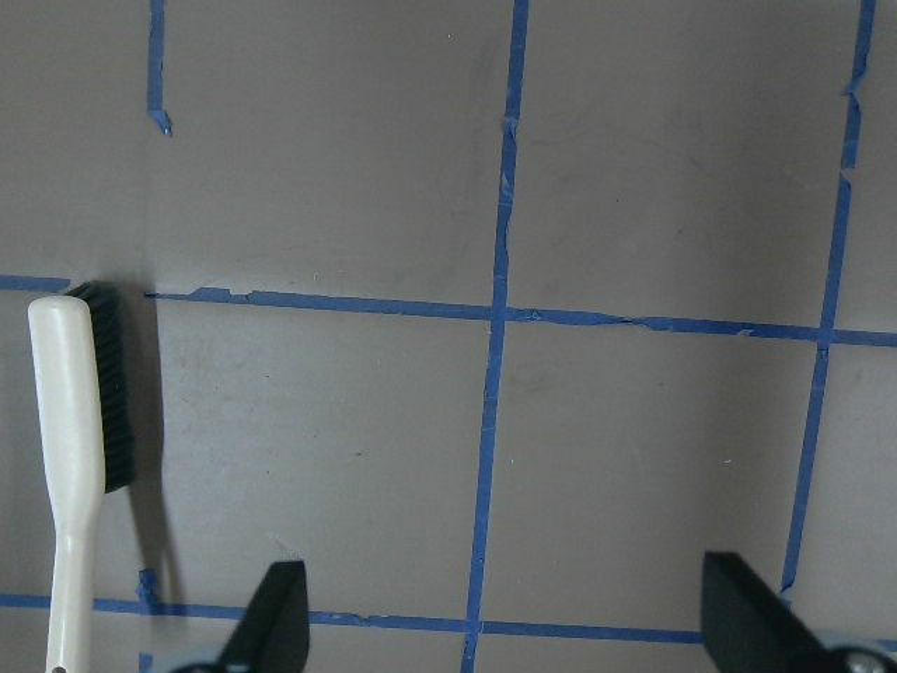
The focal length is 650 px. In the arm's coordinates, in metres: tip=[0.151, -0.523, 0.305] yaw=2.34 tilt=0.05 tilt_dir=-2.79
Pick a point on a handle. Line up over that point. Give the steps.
Handle: at (63, 354)
Going straight down, the gripper lands at: (461, 387)
Offset right in the picture ≈ -0.249 m
Offset up in the picture ≈ 0.035 m
Picture right, in the arm's axes = (cos(yaw), sin(yaw)) = (cos(2.34), sin(2.34)) = (-0.696, 0.718)
Picture up, in the arm's axes = (-sin(yaw), cos(yaw)) = (-0.718, -0.696)
Move = offset right × picture right + offset up × picture up = -0.249 × (-0.696, 0.718) + 0.035 × (-0.718, -0.696) = (0.148, -0.203) m
Goal = tip + move = (0.151, -0.523) + (0.148, -0.203) = (0.299, -0.726) m
Length of the move = √(0.148² + (-0.203)²) = 0.251 m
Lined up before moving (within 0.02 m)? 0.251 ≥ 0.02, so no
